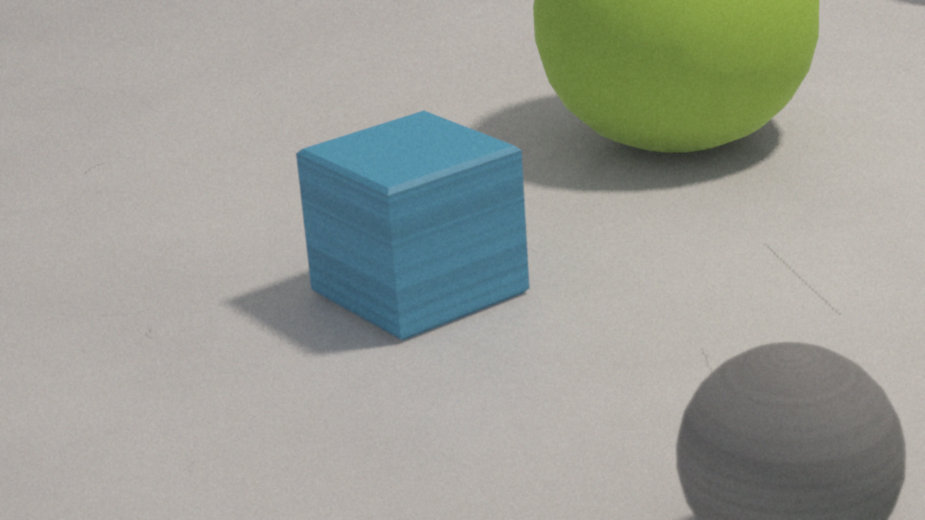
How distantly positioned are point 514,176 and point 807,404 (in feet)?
0.462

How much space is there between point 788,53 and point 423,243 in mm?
136

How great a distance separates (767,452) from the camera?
31.9cm

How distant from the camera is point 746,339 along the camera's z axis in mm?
428

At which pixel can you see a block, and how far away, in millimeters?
(414, 222), 429 millimeters

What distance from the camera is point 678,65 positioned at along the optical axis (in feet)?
1.633

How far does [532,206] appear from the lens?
51.1cm

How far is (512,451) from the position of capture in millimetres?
388

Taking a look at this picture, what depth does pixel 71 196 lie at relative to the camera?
21.31 inches

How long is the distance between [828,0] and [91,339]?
33.6 cm

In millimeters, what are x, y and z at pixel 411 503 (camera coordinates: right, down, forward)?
(-10, 50, 371)

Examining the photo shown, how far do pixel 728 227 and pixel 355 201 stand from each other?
0.111 meters

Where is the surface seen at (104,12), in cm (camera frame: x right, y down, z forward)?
(-14.2, -9.8, 72.2)

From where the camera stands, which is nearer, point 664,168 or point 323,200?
point 323,200

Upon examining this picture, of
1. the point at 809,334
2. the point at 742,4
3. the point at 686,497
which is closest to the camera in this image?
the point at 686,497

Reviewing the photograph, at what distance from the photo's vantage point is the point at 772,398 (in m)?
0.322

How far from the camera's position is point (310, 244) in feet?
1.508

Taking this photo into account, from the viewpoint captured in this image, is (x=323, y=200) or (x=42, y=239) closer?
(x=323, y=200)
